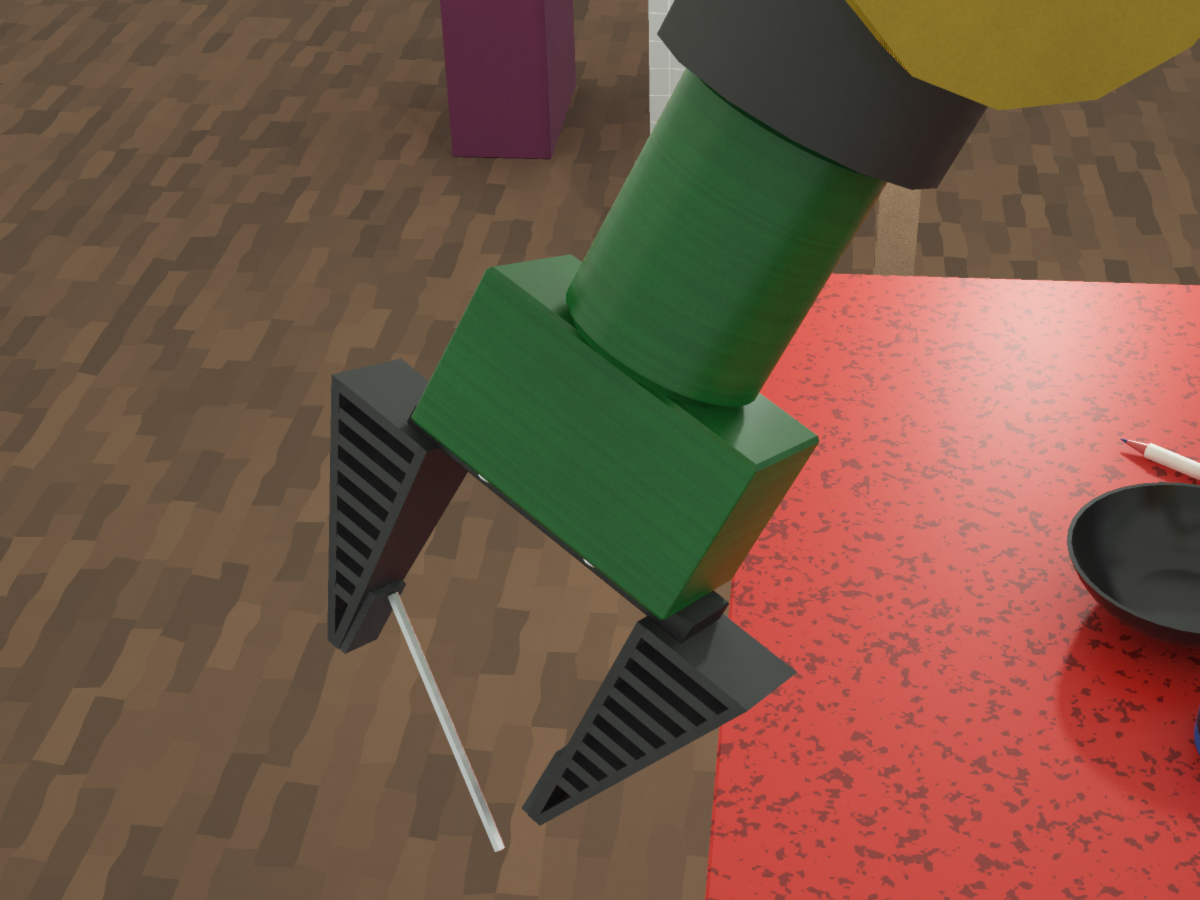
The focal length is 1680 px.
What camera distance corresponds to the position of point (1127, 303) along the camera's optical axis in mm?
1358

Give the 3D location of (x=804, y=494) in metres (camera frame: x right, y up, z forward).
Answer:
(0.141, -0.031, 1.156)

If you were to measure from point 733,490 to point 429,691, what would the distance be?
11.9 centimetres

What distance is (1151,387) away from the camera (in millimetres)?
1255

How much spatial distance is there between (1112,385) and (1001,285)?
16.5 centimetres

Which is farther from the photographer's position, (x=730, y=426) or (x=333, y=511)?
(x=333, y=511)

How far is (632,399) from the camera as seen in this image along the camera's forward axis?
38.1cm

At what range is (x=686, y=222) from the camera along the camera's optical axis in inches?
14.19

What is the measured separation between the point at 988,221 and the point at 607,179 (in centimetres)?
77.5

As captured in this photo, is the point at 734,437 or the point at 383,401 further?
the point at 383,401

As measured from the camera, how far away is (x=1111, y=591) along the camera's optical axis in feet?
3.450

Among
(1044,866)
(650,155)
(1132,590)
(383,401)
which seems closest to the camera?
(650,155)

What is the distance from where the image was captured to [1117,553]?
1075 millimetres

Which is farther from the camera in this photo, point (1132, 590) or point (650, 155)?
point (1132, 590)

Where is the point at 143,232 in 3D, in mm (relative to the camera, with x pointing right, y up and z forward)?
(-904, 431, 3327)

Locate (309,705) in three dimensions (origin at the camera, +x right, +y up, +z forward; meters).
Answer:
(-0.379, -0.334, 2.194)

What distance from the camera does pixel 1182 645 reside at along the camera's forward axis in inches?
38.93

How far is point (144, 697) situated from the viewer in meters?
2.215

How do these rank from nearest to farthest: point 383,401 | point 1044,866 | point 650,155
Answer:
point 650,155, point 383,401, point 1044,866

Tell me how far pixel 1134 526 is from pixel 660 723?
75.8 centimetres

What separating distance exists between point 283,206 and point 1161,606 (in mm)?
2630

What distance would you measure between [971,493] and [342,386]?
0.794m

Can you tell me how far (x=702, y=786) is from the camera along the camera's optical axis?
6.746 ft
